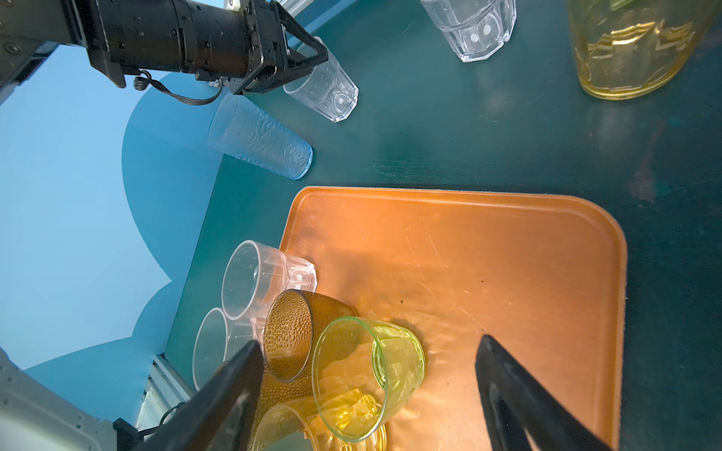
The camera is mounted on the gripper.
1. In the gripper frame, what's the up/down move from the current aim to the frosted tumbler at (246, 133)?
0.015 m up.
2. How far ahead of the fingertips is the orange tray at (460, 265), measured along the gripper's pointing direction?
0.124 m.
3. How far forward, along the gripper's axis, is the frosted tumbler at (246, 133) from the tips of the jaws?
0.288 m.
4. lateral offset of the frosted tumbler at (246, 133) from the gripper fingers?
0.153 m left.
5. Does the end effector need a leftward or rightward shift to align with the orange tray at (460, 265)?
Right.
